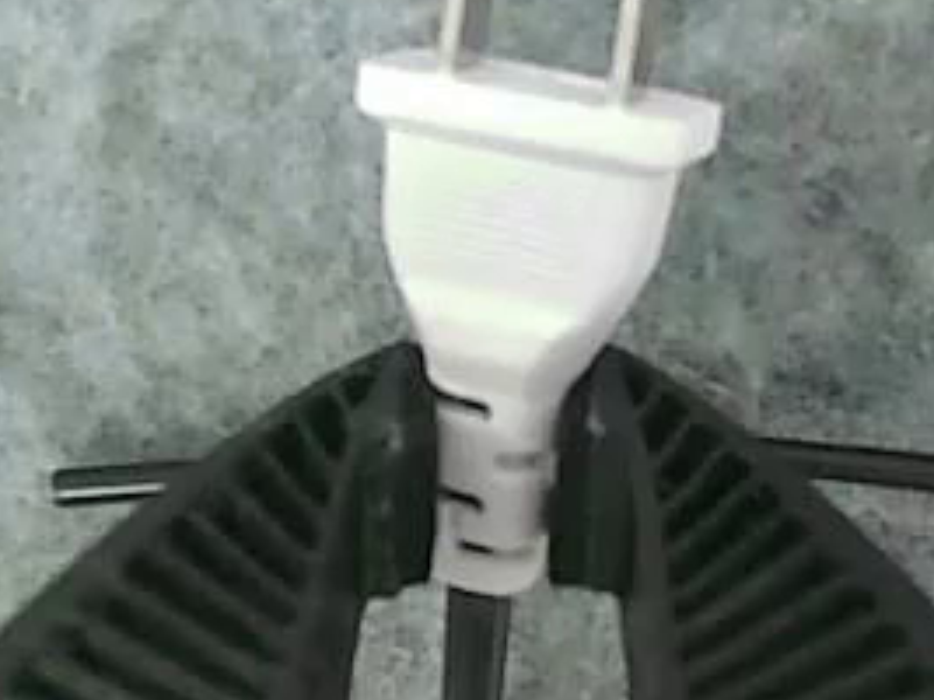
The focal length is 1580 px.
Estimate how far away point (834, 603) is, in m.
0.099
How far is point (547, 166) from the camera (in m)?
0.111
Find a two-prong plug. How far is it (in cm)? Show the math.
Pixel: (526, 183)
Opposite edges: (383, 164), (652, 273)
Span in pixels = √((652 - 383)² + (273 - 164)²) = 290 px
True span ≈ 2.1 cm
Distance from the camera = focal length × true span / span in pixels = 1580 × 2.1 / 290 = 11.4 cm
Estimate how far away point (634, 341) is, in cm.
14.2
